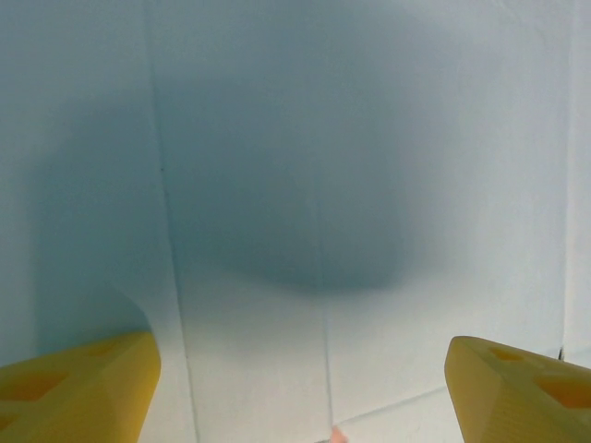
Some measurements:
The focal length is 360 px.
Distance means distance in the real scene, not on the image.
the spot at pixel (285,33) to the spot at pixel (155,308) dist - 0.082 metres
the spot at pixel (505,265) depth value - 0.131 metres
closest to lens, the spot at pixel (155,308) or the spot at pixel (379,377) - the spot at pixel (155,308)
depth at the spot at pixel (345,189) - 0.108 metres
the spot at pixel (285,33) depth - 0.098 metres
